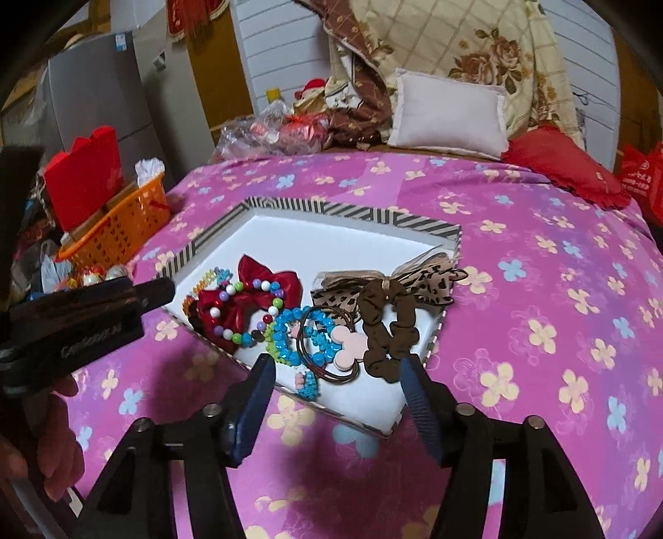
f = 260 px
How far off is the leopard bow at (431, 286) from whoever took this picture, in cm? 19.1 centimetres
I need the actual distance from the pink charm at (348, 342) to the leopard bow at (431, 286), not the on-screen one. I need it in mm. 79 millimetres
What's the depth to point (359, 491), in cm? 13.2 centimetres
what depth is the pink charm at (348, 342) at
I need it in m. 0.200 metres
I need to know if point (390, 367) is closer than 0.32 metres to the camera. yes
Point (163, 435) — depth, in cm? 6.2 centimetres
